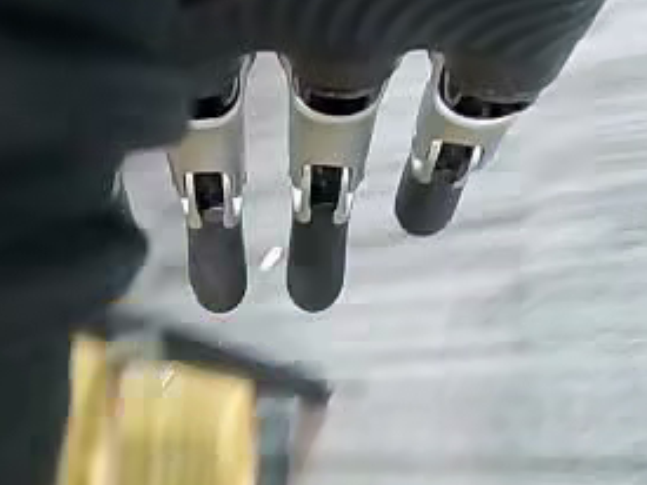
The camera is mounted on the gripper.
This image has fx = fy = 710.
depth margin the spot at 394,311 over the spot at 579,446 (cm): 10
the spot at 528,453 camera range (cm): 58
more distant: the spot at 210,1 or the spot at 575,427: spot at 575,427
